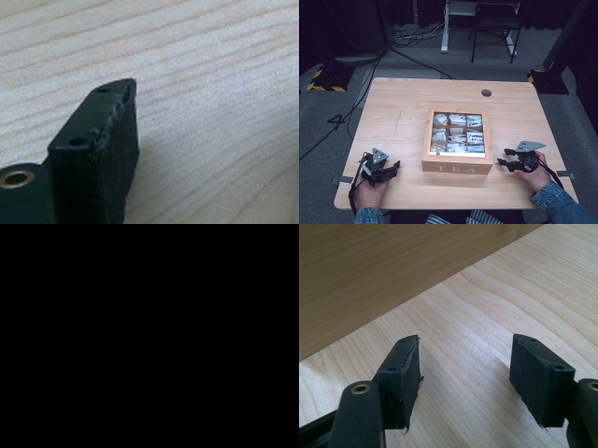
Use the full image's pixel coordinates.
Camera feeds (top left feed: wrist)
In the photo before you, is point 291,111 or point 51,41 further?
point 51,41

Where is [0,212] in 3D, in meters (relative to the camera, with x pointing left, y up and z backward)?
(0.022, -0.015, -0.060)

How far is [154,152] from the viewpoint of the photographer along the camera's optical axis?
0.106 metres

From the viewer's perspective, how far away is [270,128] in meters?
0.105

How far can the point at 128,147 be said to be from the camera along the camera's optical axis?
0.291 feet

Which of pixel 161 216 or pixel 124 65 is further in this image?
pixel 124 65

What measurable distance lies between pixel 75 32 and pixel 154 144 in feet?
0.158

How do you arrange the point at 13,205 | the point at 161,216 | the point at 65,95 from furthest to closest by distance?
the point at 65,95 > the point at 161,216 > the point at 13,205

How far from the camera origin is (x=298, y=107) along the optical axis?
4.18 inches

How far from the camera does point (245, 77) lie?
113 mm

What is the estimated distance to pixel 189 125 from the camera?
0.355 ft

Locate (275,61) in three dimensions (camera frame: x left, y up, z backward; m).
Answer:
(-0.039, 0.016, -0.114)

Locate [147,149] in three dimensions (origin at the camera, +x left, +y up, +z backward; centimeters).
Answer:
(0.0, -1.0, -10.7)

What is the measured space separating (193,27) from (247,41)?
0.060ft

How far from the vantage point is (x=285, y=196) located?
0.313 feet

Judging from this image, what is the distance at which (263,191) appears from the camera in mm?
97

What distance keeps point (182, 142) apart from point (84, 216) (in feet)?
0.136

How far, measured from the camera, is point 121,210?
0.083 metres

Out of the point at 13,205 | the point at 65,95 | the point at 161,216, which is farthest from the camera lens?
the point at 65,95

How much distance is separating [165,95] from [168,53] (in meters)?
0.015

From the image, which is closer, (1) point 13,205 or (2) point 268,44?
(1) point 13,205
